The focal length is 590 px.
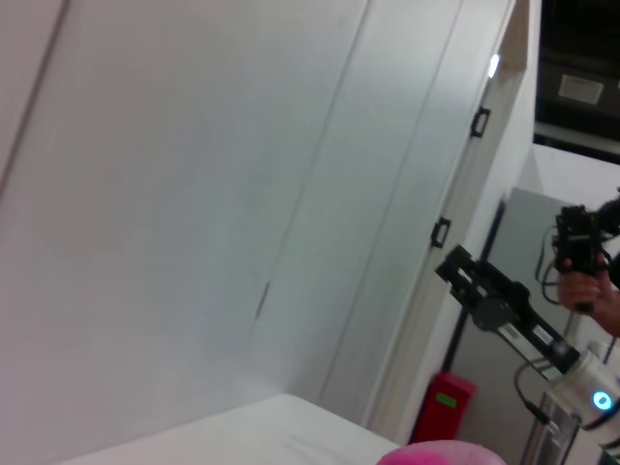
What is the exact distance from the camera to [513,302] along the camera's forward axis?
0.68m

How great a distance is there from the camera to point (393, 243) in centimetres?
111.4

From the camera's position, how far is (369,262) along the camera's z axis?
3.345 feet

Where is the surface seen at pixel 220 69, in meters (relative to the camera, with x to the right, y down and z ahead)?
(-0.066, -0.132, 0.473)

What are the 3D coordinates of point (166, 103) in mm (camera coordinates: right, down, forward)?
(-99, -96, 430)

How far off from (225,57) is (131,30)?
0.11m

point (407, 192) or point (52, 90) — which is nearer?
point (52, 90)

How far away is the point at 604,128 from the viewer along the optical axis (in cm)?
309.9

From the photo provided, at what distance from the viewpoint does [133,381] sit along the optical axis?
1.656 feet

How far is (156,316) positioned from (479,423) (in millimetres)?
2060

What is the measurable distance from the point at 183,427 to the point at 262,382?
0.16m

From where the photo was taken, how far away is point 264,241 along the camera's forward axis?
63.8cm

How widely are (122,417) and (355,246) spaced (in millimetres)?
498

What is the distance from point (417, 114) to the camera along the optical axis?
994 millimetres

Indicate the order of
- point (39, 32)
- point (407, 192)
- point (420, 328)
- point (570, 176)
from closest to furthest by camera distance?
1. point (39, 32)
2. point (407, 192)
3. point (420, 328)
4. point (570, 176)

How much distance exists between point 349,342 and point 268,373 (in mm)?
311

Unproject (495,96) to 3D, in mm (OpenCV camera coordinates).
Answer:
(623, -451, 1931)

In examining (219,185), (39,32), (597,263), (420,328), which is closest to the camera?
(39,32)

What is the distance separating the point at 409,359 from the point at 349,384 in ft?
2.31

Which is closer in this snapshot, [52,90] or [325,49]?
[52,90]

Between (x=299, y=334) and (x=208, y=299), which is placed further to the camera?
(x=299, y=334)

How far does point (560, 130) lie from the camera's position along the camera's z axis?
10.387 ft

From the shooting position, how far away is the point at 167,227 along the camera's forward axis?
477 millimetres
